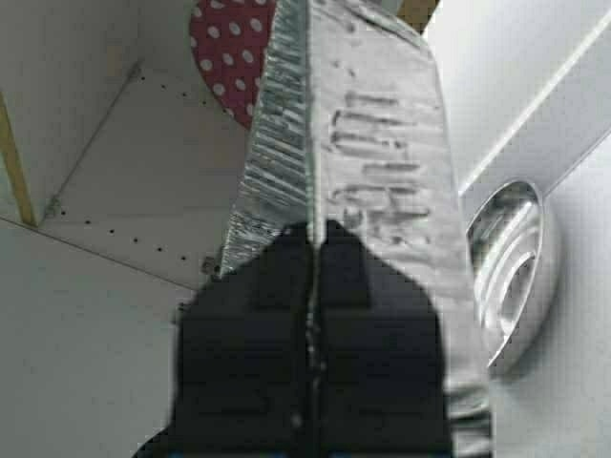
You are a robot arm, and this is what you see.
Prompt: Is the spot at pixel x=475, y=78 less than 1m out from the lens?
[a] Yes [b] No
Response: a

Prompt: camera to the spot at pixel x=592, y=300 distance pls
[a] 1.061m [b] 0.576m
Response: b

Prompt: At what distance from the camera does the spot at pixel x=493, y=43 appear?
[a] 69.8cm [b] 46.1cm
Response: a

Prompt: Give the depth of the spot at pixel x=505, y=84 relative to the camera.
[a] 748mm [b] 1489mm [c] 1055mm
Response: a

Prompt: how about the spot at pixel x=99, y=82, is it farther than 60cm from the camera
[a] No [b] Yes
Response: b

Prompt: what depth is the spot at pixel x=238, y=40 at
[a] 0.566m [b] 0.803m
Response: b

